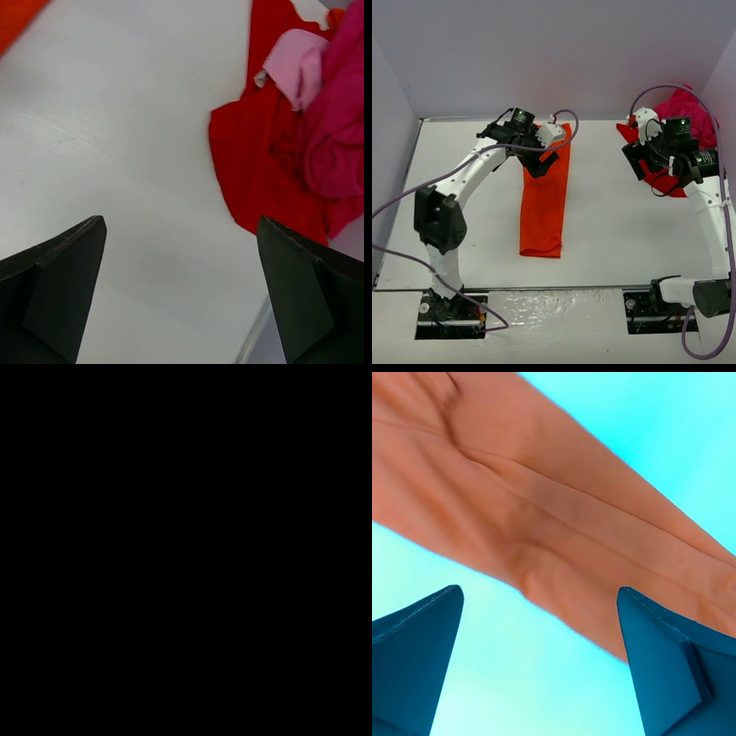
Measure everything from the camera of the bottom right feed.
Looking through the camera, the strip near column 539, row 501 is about 26.3 cm away.
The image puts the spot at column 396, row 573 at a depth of 28.6 cm.
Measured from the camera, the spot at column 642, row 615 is 11.2 cm away.
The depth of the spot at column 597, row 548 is 27.4 cm.
